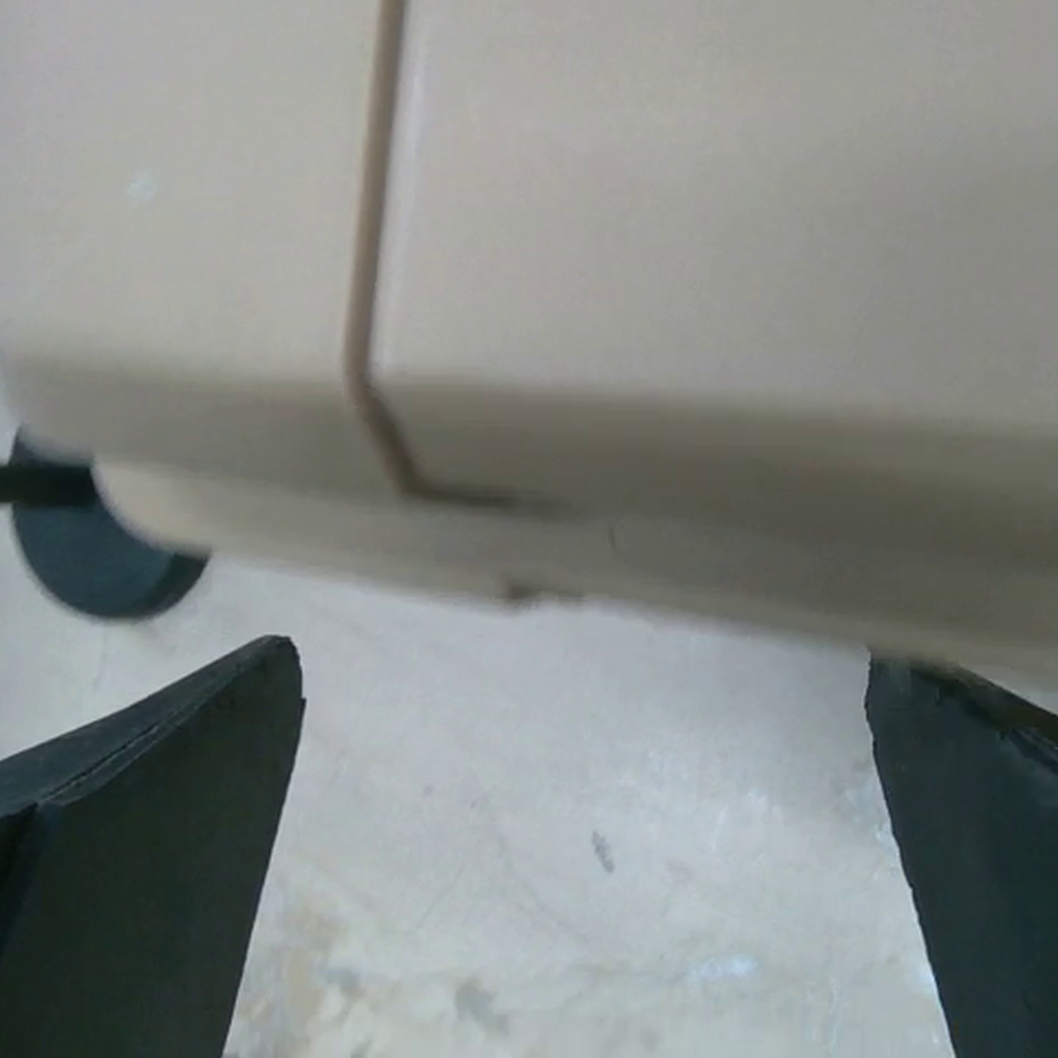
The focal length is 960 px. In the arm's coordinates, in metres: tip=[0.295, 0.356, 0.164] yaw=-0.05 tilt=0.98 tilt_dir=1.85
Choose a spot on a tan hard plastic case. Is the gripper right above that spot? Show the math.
Tan hard plastic case: pixel (871, 265)
Where the gripper would land: (801, 673)
Error right in the picture ≈ 0.058 m
Error up in the picture ≈ 0.035 m
Picture right, in the arm's axes = (cos(yaw), sin(yaw)) = (cos(-0.05), sin(-0.05)) = (0.999, -0.050)
Picture up, in the arm's axes = (-sin(yaw), cos(yaw)) = (0.050, 0.999)
Move = error right × picture right + error up × picture up = 0.058 × (0.999, -0.050) + 0.035 × (0.050, 0.999) = (0.060, 0.032) m
Goal = tip + move = (0.295, 0.356) + (0.060, 0.032) = (0.355, 0.388) m
Distance to move = √(0.060² + 0.032²) = 0.068 m
Lined up (within 0.02 m)? 0.068 ≥ 0.02, so no
